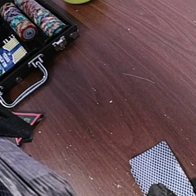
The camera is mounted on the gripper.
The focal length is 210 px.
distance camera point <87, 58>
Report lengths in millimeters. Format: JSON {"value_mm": 385}
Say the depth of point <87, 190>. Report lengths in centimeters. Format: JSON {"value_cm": 29.1}
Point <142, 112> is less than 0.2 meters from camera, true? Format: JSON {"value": false}
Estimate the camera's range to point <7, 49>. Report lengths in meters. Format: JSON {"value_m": 0.389}
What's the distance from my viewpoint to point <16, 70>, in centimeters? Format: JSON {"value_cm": 36.1}
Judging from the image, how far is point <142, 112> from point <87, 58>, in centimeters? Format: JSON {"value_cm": 14.2}
